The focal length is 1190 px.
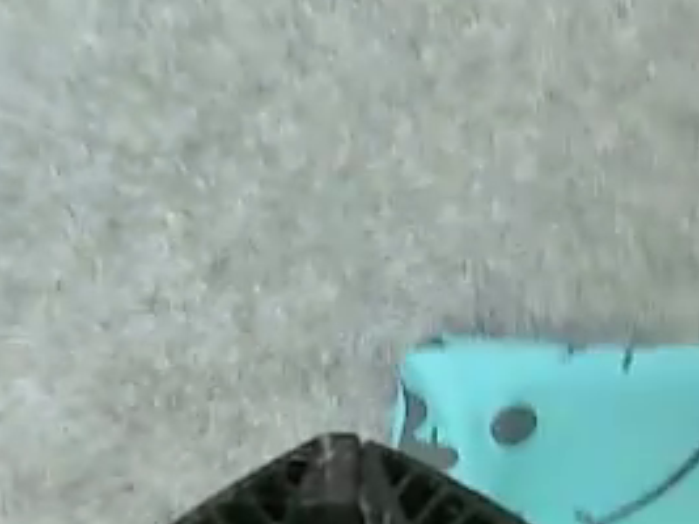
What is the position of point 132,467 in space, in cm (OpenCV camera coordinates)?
(-4.9, 4.7, 27.4)

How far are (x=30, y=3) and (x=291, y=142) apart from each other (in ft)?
0.226

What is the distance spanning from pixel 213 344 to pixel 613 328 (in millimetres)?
95

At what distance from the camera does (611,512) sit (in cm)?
25.7

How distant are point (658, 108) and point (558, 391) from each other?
7.9 cm

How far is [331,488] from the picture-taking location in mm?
116

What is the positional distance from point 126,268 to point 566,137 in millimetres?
109

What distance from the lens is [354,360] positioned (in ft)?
0.916

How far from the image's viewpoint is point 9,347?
276 millimetres

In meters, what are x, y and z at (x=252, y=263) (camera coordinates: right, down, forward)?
(-0.023, 0.000, 0.281)

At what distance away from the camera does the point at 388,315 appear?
0.281 metres

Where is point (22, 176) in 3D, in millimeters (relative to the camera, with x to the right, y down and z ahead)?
(-75, -20, 281)

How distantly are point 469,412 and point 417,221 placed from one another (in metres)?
0.051

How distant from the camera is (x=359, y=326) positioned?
0.919 ft

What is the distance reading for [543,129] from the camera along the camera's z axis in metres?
0.288

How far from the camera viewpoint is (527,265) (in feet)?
0.930

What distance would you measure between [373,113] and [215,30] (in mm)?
42

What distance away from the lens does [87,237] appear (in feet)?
0.918
